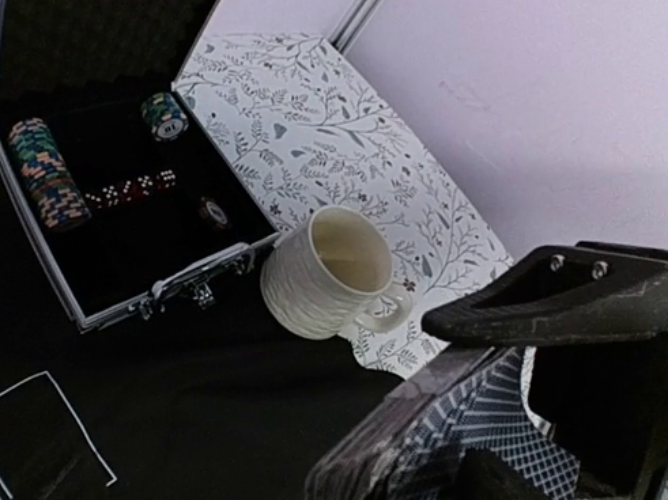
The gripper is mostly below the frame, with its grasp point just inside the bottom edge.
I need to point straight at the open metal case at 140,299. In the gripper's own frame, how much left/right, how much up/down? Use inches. Move the gripper 4.1 in left and 3.6 in down.
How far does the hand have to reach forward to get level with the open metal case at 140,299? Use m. Close to 0.220 m.
